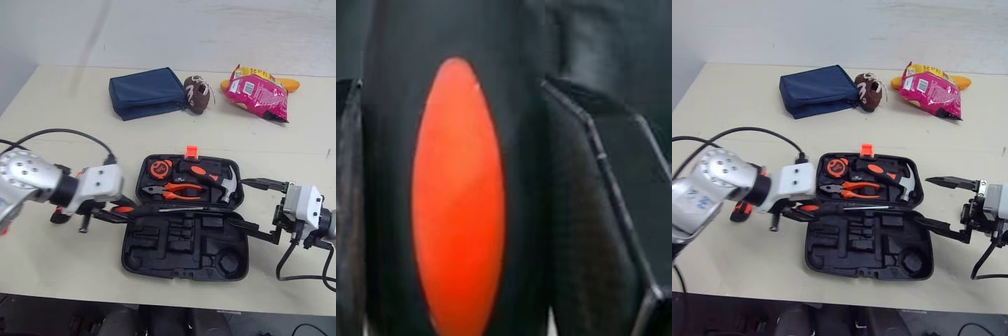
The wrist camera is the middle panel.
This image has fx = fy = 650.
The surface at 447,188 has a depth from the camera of 0.074 metres.
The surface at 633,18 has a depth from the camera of 0.164 metres.
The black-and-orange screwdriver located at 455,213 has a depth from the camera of 0.074 metres.
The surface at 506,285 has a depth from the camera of 0.076 metres.
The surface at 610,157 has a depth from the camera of 0.070 metres.
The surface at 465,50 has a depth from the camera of 0.078 metres.
